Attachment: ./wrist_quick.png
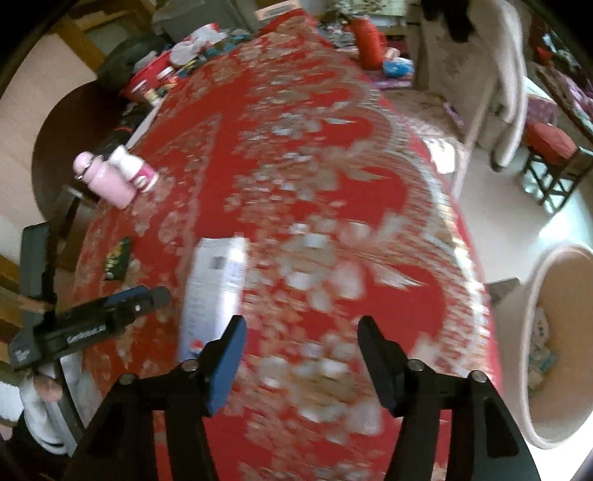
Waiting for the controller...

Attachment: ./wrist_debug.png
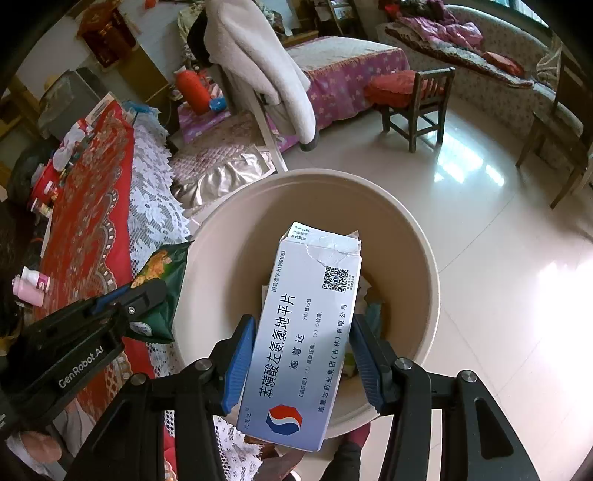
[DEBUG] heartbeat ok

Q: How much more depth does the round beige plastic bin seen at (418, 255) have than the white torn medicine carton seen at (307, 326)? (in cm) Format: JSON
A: {"result_cm": 6.6}
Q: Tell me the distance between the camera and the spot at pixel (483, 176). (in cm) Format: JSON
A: {"result_cm": 88.1}
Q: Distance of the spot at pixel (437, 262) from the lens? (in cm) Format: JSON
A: {"result_cm": 81.7}
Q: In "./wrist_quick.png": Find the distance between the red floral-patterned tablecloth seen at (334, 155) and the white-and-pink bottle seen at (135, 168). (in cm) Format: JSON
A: {"result_cm": 35.1}
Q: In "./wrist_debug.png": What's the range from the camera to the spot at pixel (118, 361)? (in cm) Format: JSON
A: {"result_cm": 17.0}
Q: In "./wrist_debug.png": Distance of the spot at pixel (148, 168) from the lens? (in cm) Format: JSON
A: {"result_cm": 47.0}
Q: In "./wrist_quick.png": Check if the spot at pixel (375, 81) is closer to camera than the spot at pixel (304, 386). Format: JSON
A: {"result": false}
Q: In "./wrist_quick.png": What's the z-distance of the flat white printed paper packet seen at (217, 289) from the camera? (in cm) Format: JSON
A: {"result_cm": 17.9}
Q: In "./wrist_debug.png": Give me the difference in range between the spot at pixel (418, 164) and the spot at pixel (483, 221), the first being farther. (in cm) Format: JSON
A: {"result_cm": 20.7}
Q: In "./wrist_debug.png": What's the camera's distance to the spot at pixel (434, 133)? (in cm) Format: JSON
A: {"result_cm": 106.7}
